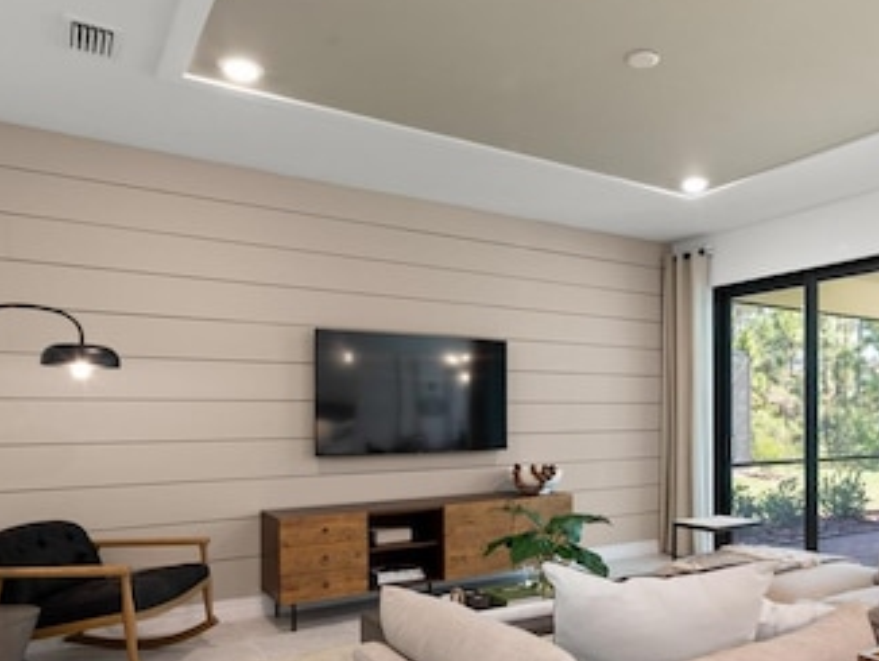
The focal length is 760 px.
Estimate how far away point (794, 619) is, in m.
1.936
